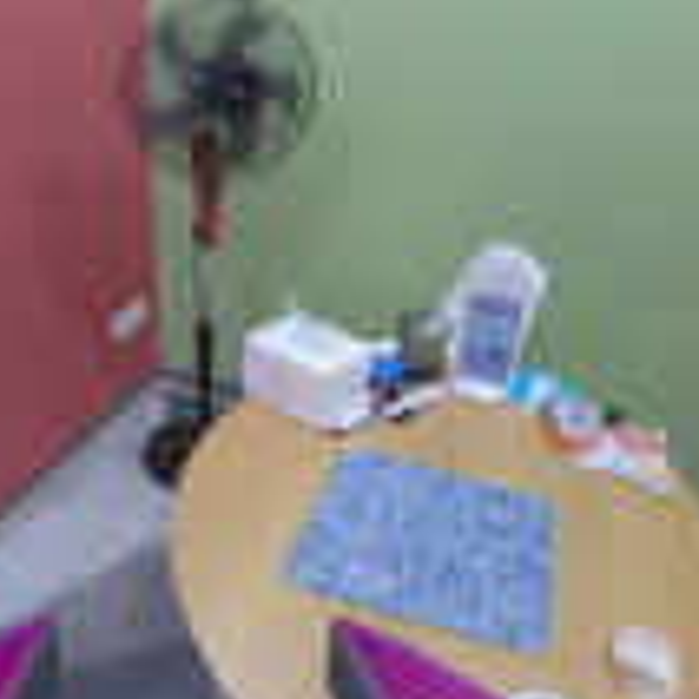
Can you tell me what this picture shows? A round wooden table with a blue patterned mat, a white tissue box and assorted small items stands near a green wall, with a standing fan beside it.
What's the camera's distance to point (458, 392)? 951 mm
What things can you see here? Fan, table, tissue box, patterned mat, markers, small packets, wall sockets
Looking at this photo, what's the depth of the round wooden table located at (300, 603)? 538 mm
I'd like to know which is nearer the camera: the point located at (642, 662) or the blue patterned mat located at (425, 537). the point located at (642, 662)
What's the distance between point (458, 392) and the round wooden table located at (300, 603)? 505 mm
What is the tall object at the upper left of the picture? A standing fan
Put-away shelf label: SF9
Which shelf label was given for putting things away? SF9
